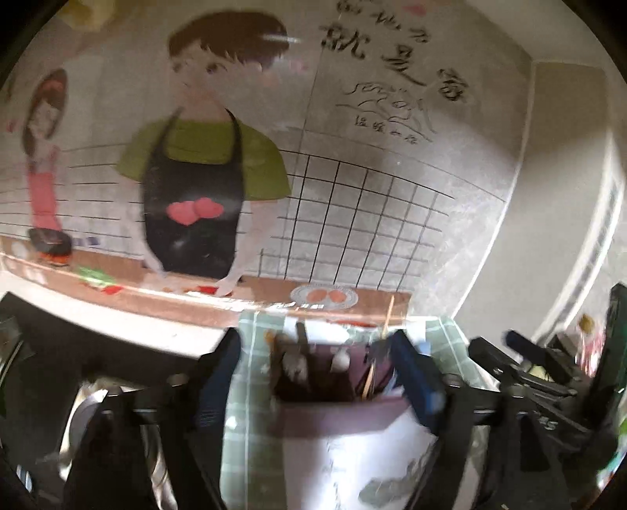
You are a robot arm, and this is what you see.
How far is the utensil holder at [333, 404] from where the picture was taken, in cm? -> About 22.1 centimeters.
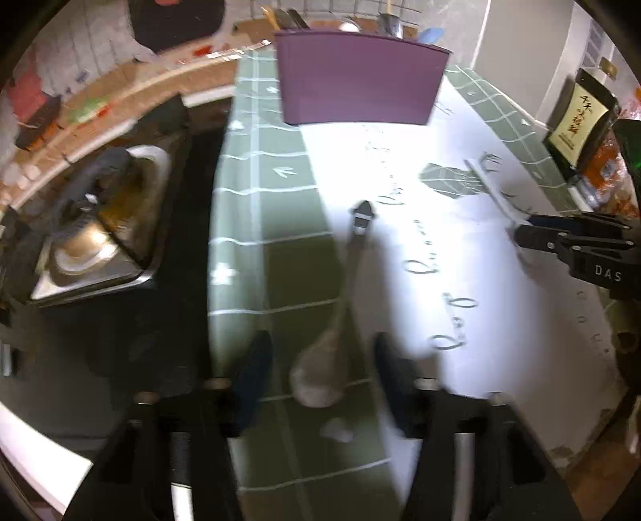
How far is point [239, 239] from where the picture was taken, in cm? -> About 15.2 centimeters.
